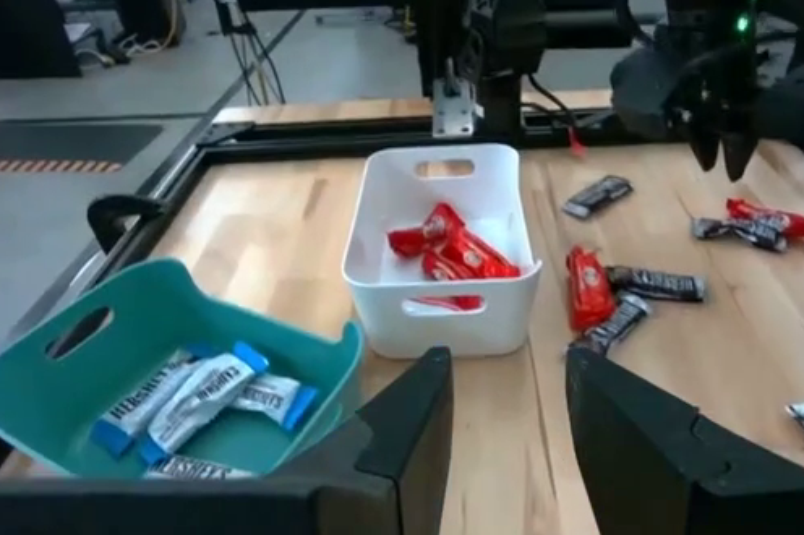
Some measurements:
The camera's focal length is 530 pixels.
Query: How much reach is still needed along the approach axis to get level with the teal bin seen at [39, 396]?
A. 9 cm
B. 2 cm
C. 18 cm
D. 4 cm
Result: C.
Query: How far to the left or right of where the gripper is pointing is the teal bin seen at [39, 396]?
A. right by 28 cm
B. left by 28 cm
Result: B.
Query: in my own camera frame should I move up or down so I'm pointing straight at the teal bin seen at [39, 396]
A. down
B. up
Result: A.
